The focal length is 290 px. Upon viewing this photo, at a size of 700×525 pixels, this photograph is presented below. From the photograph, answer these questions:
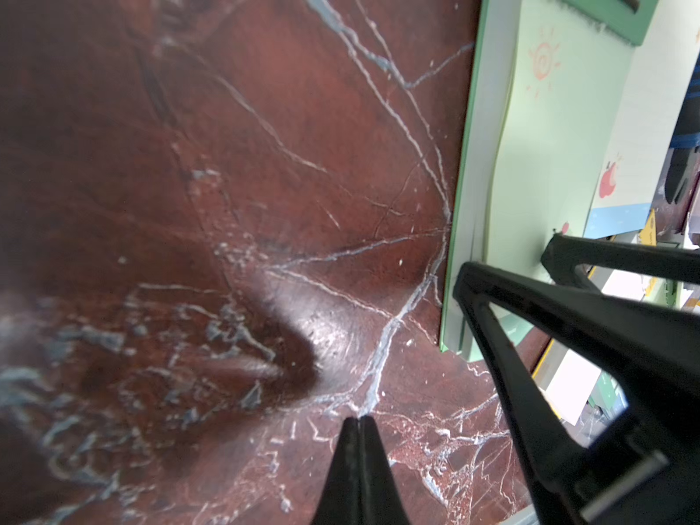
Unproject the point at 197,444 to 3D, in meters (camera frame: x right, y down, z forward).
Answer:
(-0.045, 0.050, 0.088)

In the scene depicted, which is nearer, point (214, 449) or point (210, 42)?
point (210, 42)

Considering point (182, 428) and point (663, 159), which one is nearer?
point (182, 428)

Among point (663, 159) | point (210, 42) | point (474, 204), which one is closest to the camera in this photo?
point (210, 42)

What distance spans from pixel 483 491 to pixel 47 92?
29.1 cm

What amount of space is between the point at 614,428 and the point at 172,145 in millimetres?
117

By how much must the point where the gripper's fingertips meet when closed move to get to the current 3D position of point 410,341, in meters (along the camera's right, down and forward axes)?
(0.024, -0.019, 0.031)

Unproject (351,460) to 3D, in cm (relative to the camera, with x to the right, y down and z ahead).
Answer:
(0.1, 4.6, 7.3)

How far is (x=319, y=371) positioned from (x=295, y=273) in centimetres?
3.6

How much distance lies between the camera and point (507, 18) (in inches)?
3.73

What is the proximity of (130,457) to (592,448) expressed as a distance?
119 millimetres

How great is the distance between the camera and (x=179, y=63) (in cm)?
6.3

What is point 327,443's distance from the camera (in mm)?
116

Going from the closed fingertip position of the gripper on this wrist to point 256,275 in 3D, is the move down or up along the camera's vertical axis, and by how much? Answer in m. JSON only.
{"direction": "up", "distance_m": 0.047}

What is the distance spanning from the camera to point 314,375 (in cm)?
10.4

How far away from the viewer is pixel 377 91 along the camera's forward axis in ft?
0.288

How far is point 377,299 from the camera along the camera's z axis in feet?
0.361

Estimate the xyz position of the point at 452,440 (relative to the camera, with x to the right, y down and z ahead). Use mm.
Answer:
(59, 96, 169)

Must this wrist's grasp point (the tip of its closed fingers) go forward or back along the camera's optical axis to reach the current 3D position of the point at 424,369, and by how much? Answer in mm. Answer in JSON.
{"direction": "forward", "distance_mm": 41}

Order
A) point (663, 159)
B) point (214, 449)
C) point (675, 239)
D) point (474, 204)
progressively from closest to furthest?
point (214, 449)
point (474, 204)
point (663, 159)
point (675, 239)

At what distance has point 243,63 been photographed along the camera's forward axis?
0.226 ft

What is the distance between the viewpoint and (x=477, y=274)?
0.348ft

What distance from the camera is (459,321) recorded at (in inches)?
5.34

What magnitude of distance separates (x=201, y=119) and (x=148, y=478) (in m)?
0.091

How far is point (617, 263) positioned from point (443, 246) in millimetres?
69

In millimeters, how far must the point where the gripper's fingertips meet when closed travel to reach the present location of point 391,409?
41

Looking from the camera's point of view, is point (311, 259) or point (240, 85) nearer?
point (240, 85)
